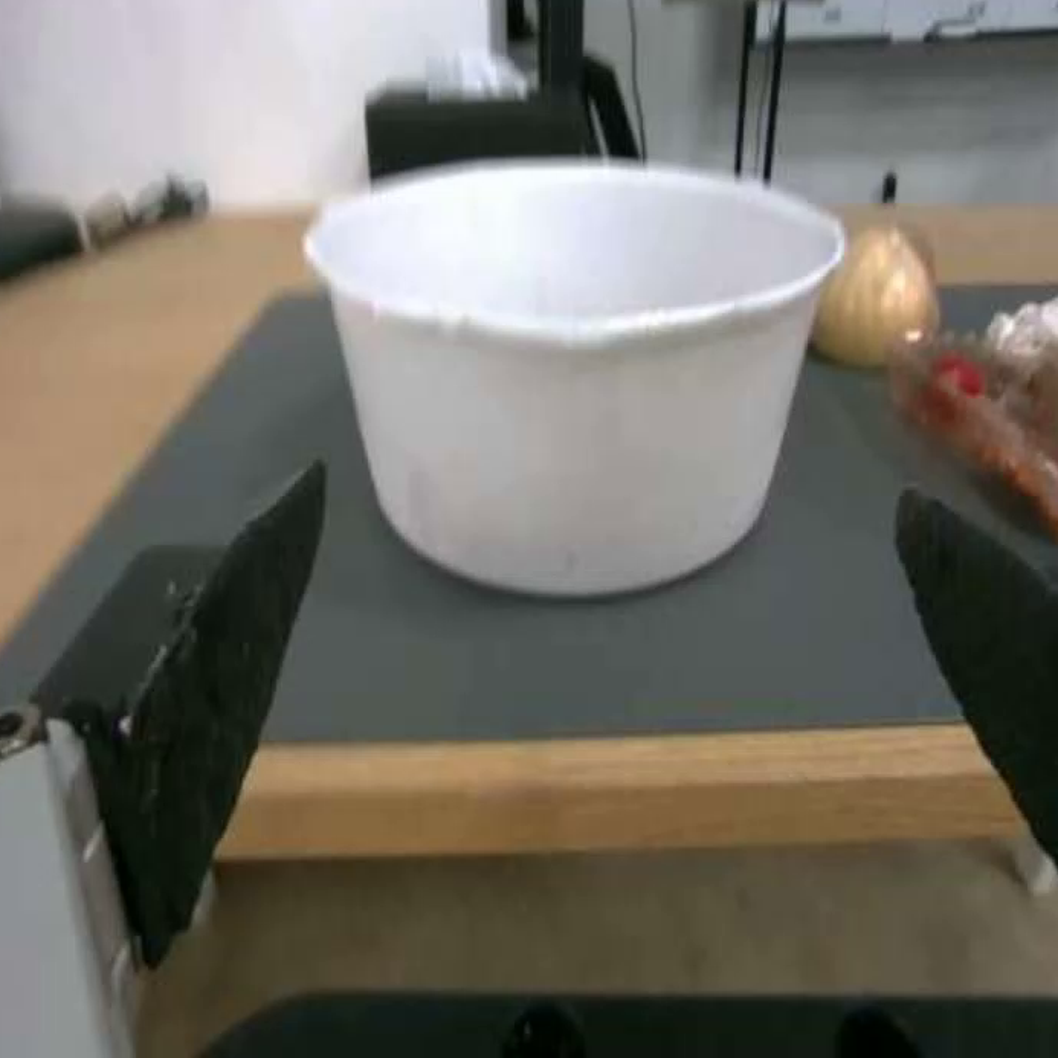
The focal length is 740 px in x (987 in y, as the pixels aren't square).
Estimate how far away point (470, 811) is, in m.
0.240
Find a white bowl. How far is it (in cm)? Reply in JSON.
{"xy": [576, 371], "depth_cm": 25.0}
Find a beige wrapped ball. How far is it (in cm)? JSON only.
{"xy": [875, 295], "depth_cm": 45.2}
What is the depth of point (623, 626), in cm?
29.3
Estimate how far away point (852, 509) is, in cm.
35.3
